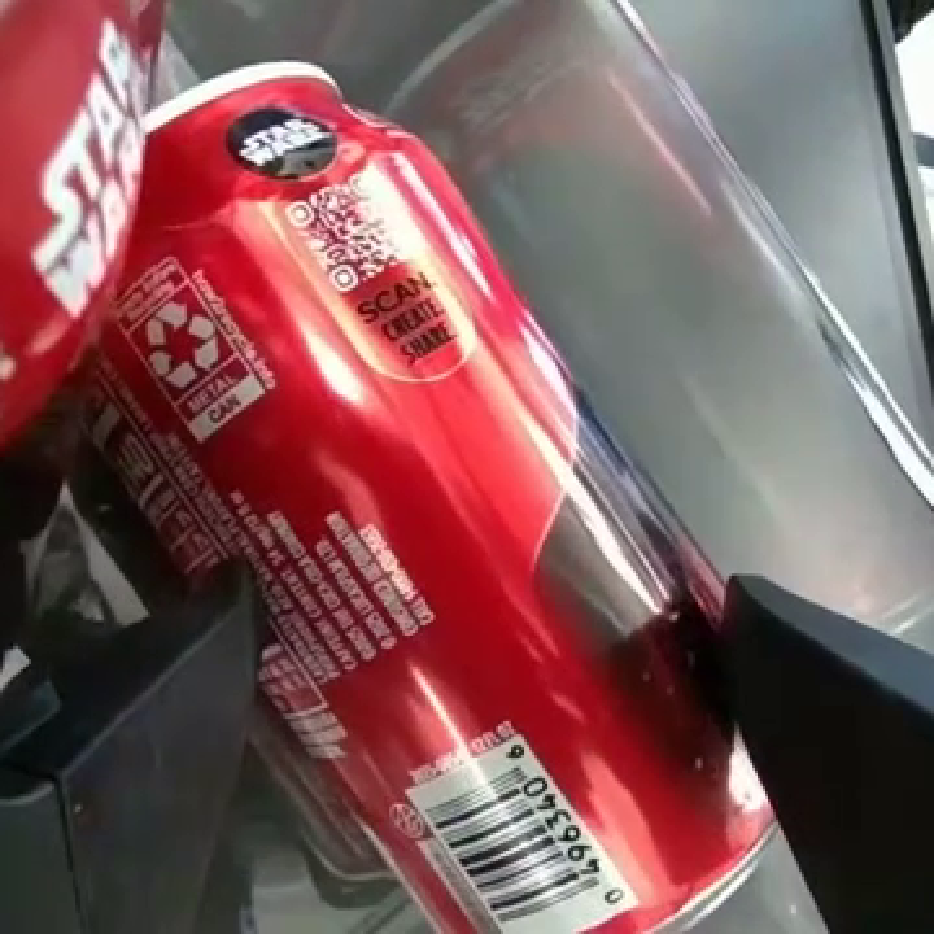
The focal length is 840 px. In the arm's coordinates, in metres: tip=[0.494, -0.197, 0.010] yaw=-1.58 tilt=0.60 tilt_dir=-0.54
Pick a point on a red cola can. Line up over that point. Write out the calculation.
Red cola can: pixel (361, 442)
Spot straight below the gripper: (491, 622)
Gap right in the image ≈ -0.021 m
Gap up in the image ≈ 0.020 m
Image right, in the arm's axes = (cos(yaw), sin(yaw)) = (cos(-1.58), sin(-1.58)) = (-0.009, -1.000)
Image up, in the arm's axes = (-sin(yaw), cos(yaw)) = (1.000, -0.009)
Move = gap right * image right + gap up * image up = -0.021 * (-0.009, -1.000) + 0.020 * (1.000, -0.009) = (0.020, 0.021) m
Target = tip + move = (0.494, -0.197) + (0.020, 0.021) = (0.514, -0.176) m
Length of the move = sqrt(0.020^2 + 0.021^2) = 0.029 m
Lined up before the move (within 0.02 m)? 0.029 >= 0.02, so no
